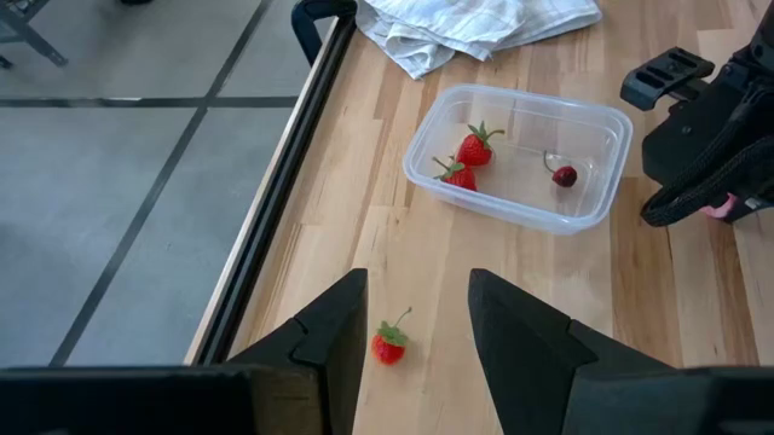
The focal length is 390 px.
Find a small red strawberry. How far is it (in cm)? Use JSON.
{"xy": [388, 343], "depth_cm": 31.5}
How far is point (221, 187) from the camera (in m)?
1.700
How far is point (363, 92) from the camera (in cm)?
48.7
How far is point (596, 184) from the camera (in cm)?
35.2
